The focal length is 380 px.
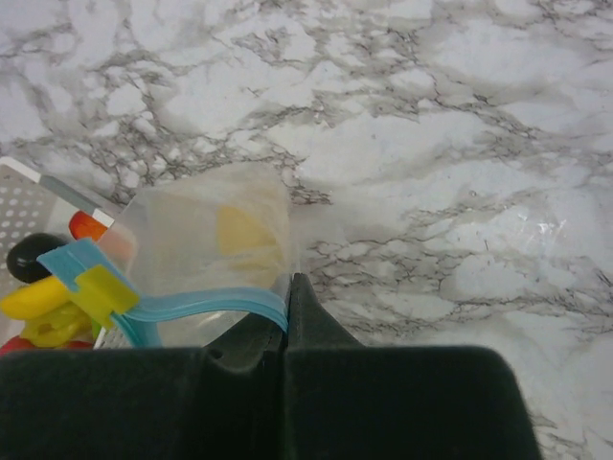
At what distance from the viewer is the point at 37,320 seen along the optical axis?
1.456 feet

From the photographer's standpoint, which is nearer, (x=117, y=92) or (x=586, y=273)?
(x=586, y=273)

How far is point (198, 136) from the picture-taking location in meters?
0.441

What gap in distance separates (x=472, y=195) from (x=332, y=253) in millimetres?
152

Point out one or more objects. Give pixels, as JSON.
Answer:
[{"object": "yellow fruit", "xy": [245, 238]}]

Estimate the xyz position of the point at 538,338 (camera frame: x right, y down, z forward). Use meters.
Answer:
(0.221, 0.103, 0.358)

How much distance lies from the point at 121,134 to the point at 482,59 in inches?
16.56

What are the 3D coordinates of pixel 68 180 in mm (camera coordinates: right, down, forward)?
(-304, -65, 471)

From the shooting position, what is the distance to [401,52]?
1.249 feet

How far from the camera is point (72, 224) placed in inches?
16.81

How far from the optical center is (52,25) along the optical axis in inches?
19.31

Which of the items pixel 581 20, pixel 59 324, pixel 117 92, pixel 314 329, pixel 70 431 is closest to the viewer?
pixel 70 431

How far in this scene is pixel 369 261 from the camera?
0.396m

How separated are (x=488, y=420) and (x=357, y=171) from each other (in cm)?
37.7

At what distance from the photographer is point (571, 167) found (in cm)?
34.6

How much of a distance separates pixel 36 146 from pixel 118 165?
13.6cm

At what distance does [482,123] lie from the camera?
364 mm

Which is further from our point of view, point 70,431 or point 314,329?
point 314,329
